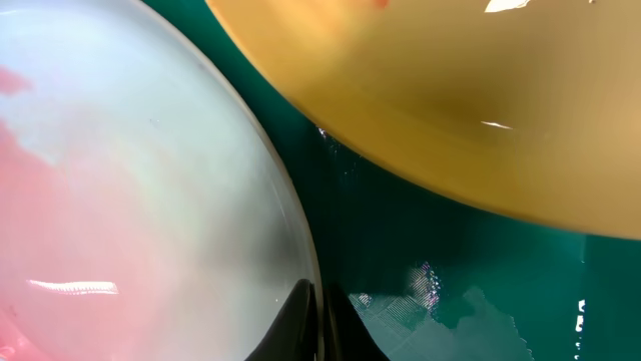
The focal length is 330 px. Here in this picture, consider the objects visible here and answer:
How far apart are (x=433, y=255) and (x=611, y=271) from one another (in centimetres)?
4.4

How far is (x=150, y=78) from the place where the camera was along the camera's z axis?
0.308ft

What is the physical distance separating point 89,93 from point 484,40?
112mm

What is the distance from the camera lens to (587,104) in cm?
7.7

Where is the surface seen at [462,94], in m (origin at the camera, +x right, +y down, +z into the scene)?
(0.037, -0.022, 0.082)

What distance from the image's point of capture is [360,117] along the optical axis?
0.290 ft

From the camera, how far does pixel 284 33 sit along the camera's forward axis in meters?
0.086

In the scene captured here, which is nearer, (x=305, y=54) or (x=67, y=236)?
(x=305, y=54)

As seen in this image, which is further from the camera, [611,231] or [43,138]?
[43,138]

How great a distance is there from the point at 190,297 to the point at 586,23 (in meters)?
0.134

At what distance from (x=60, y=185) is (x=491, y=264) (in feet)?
0.460

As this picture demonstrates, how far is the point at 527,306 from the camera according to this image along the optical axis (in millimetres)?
94

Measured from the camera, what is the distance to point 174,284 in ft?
0.360

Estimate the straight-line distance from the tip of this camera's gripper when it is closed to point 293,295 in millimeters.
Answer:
16

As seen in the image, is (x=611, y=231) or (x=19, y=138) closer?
(x=611, y=231)

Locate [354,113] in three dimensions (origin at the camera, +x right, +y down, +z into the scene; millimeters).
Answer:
(10, -18, 88)

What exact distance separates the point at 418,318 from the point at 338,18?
9.1cm

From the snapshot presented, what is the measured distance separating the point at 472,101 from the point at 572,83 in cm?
2.2

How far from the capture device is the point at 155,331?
11.7cm

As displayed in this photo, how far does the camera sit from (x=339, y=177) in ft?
0.314

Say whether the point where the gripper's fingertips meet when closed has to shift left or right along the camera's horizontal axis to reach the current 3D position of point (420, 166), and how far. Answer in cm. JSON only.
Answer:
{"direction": "right", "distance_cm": 2.8}

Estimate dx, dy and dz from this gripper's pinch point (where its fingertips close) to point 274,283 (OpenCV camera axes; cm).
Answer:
(-1.4, -0.1, 1.0)

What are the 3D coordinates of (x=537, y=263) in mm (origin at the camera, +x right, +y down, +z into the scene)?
(62, 24, 90)

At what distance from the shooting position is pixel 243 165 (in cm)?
9.8

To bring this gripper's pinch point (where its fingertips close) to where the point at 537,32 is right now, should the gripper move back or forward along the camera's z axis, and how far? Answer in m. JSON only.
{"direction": "back", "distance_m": 0.019}
